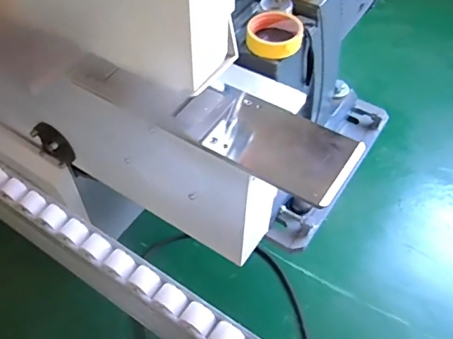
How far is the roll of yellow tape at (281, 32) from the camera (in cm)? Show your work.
Opposite edges: (245, 35), (303, 35)
Physical span ≈ 9.7 cm
Apparent span = 303 − 245 = 58 px
Focal length ≈ 460 px
Depth = focal length × physical span ÷ apparent span = 460 × 9.7 ÷ 58 = 76.9 cm
